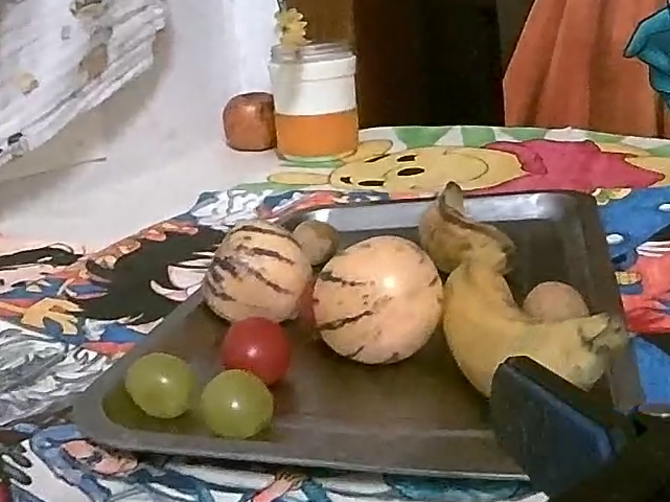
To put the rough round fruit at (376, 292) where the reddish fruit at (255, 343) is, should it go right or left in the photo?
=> left
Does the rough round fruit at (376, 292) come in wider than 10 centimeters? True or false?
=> false
